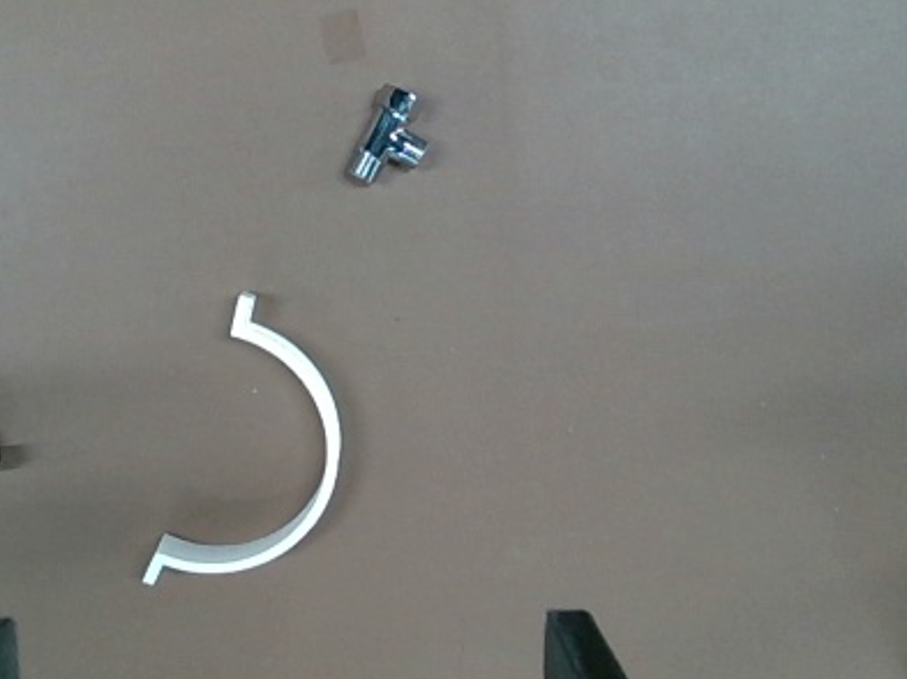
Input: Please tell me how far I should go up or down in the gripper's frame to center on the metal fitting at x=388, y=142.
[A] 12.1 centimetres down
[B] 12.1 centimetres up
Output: [B]
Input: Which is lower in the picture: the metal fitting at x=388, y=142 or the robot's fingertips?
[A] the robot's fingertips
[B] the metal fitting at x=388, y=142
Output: [A]
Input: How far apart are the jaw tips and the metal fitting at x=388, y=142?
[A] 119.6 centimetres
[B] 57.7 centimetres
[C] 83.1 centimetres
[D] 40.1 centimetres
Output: [D]
